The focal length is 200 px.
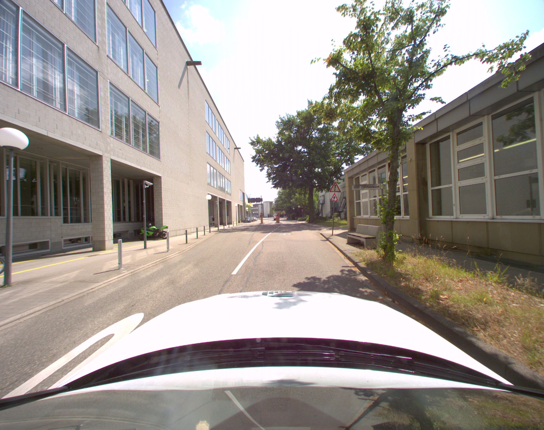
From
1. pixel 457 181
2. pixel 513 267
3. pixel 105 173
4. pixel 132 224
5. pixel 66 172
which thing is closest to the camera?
pixel 513 267

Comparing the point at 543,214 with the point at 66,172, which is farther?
the point at 66,172

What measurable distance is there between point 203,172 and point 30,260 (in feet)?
60.8

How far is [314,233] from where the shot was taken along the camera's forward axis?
17121 mm

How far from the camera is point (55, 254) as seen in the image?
957 cm

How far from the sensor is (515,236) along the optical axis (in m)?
5.44

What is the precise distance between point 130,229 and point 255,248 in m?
12.2

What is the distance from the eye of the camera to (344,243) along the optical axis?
9505mm

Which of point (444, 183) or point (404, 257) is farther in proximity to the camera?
point (444, 183)

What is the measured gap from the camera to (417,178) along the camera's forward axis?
337 inches

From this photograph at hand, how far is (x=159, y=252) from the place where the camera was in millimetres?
9226

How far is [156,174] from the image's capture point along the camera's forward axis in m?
15.0

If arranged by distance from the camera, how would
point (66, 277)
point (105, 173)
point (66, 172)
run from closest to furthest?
point (66, 277) → point (105, 173) → point (66, 172)

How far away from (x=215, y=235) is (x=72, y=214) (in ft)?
30.6

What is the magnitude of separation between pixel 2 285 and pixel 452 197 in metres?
13.5

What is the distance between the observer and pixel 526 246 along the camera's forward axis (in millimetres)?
5214

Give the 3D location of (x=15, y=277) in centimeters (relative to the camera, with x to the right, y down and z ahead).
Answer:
(-746, 179, 584)

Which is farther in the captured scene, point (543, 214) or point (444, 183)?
point (444, 183)

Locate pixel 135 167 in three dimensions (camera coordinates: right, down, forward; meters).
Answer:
(-8.73, -2.86, 12.63)

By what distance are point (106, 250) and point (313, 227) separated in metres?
19.1

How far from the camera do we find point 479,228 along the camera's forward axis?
6.40 m

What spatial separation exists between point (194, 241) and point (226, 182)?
1057 inches

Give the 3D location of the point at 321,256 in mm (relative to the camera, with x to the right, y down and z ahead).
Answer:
(1632, 1498, 7326)
